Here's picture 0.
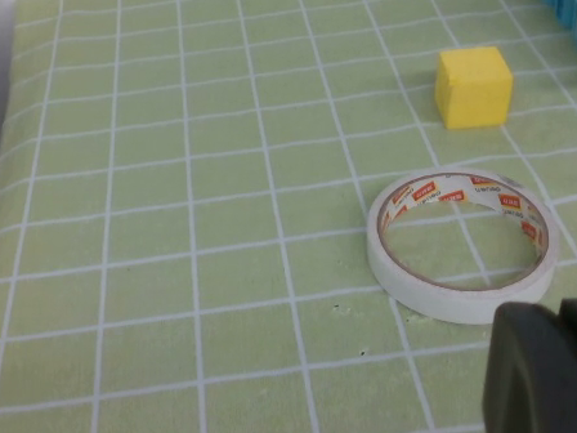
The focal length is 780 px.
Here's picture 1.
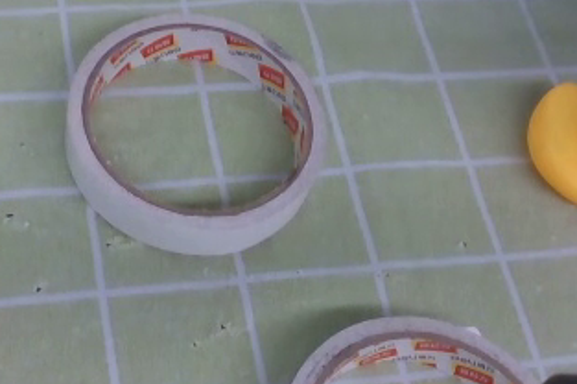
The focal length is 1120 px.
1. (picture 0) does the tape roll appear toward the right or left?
right
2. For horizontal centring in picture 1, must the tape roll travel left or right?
right
